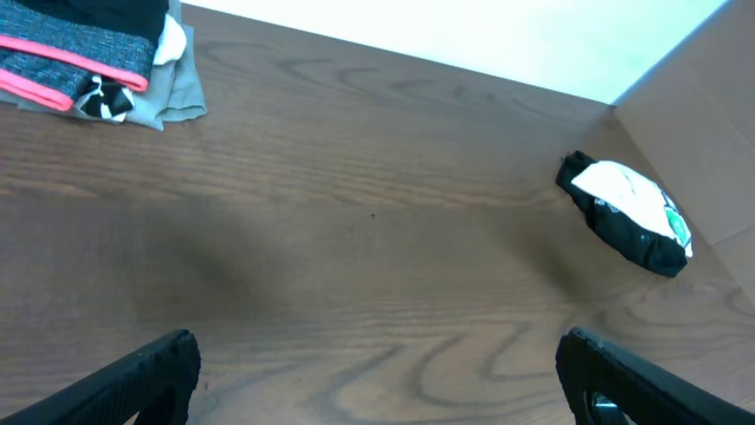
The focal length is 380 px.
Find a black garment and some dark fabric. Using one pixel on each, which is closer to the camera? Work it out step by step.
Black garment: pixel (651, 249), depth ≈ 64.0 cm
Dark fabric: pixel (130, 17), depth ≈ 35.8 cm
Depths: 35.8 < 64.0
Closer to the camera: dark fabric
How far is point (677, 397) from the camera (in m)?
0.060
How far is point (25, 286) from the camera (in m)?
0.302
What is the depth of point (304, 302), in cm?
39.0
